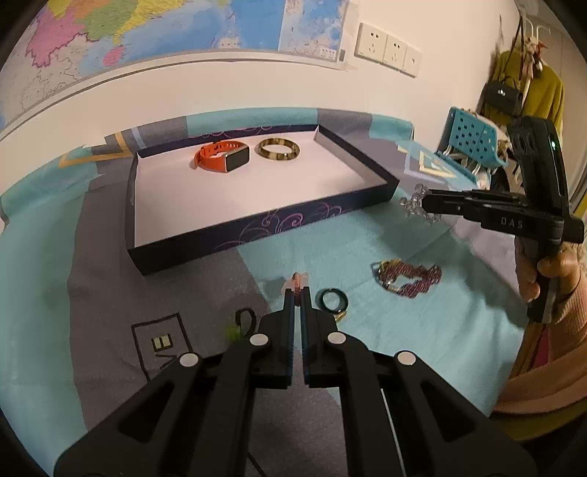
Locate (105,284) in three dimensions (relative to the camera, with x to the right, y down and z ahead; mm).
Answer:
(-157, 39, 135)

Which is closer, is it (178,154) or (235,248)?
(235,248)

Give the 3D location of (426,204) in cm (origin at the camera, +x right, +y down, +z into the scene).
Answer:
(12.9, -3.2, 19.3)

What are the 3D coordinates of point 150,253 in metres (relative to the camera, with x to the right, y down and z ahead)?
(-0.106, 0.012, 0.141)

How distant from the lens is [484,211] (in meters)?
0.136

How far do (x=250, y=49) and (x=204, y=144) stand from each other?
0.188m

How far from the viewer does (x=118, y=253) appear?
15.8 centimetres

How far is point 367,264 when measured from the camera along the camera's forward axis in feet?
0.645

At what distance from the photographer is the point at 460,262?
0.215 metres

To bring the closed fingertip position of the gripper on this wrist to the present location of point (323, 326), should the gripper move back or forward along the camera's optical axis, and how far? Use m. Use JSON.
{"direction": "back", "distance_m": 0.039}

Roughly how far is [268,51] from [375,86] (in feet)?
0.952

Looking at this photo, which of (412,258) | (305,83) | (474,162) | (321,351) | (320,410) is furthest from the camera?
(474,162)

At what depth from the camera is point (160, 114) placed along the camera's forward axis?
10.90 inches

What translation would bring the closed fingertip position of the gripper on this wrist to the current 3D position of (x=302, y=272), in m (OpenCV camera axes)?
(0.006, -0.006, 0.050)

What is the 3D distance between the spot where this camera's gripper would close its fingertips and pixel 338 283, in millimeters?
59

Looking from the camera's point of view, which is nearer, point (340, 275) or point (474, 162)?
point (340, 275)

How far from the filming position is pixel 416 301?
0.173 m

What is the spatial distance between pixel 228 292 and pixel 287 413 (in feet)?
0.309

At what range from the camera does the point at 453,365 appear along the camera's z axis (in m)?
0.129

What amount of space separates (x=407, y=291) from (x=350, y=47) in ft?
1.560

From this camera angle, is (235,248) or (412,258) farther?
(412,258)

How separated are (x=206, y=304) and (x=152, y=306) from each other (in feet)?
0.141

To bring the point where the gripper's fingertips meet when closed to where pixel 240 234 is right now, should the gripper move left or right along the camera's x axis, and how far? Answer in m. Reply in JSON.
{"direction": "left", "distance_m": 0.044}

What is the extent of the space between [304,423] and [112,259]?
0.648ft

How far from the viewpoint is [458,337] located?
14.8cm

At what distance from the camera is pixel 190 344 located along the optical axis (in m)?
0.124

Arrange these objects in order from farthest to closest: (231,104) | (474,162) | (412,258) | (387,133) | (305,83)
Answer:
(474,162), (387,133), (305,83), (231,104), (412,258)
